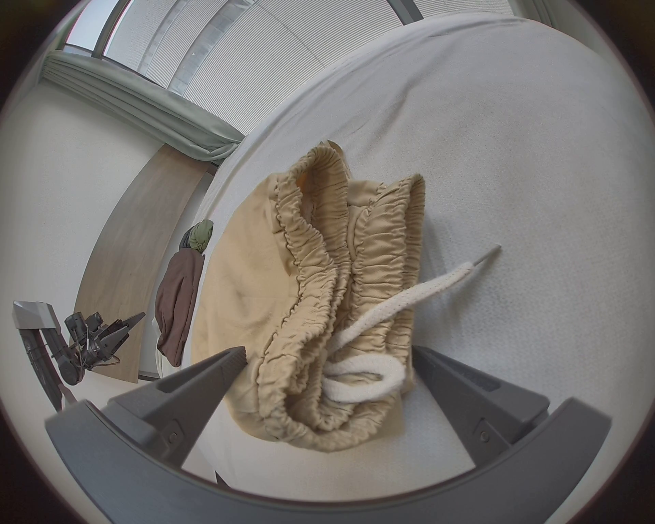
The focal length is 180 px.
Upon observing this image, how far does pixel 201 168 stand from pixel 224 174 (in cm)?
52.7

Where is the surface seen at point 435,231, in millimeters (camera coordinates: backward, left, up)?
(-90, -62, 17)

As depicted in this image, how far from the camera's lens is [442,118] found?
10.6 centimetres

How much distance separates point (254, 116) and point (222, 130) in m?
0.242

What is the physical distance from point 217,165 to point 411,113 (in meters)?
1.483

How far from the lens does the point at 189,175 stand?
95.0 cm

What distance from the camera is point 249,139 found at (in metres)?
0.794

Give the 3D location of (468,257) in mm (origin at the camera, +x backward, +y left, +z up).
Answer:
(-75, -71, 2)

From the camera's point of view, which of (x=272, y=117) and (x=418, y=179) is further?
(x=272, y=117)

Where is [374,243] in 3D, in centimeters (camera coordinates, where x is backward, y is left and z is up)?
(-8.5, -2.4, 0.9)

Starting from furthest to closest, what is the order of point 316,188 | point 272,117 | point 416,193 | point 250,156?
point 272,117
point 250,156
point 316,188
point 416,193

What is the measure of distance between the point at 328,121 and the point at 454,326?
30.3 centimetres

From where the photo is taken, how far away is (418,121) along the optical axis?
0.122m

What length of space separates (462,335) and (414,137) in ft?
0.488

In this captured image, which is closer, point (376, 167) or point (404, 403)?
point (404, 403)

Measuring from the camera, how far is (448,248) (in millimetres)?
83

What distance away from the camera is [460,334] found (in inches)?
2.61

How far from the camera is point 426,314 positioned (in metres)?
0.079

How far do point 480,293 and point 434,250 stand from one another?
0.108ft

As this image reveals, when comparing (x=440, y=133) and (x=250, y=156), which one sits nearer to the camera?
(x=440, y=133)

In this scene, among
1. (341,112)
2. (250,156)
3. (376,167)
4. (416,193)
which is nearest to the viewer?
(416,193)

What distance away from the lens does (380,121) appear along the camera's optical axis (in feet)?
0.503

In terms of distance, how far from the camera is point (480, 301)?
0.065 metres
